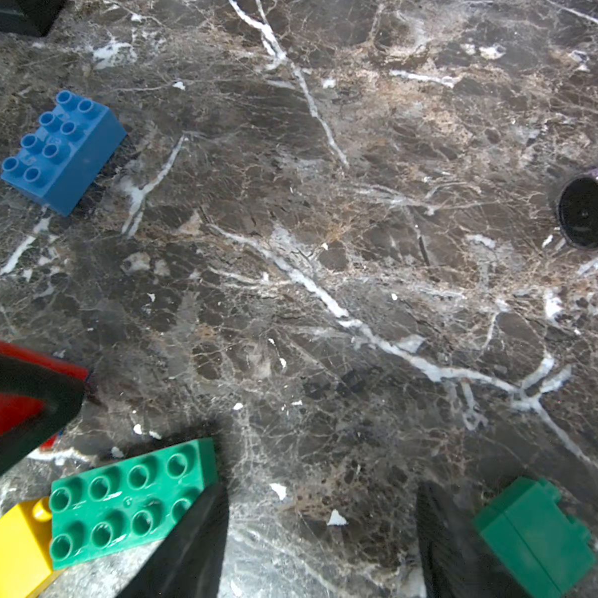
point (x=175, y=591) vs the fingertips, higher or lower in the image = lower
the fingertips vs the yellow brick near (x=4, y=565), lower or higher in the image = higher
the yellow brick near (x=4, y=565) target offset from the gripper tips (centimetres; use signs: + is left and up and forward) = 13, -7, 2
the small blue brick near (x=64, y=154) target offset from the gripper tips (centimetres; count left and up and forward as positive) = 14, 8, 14
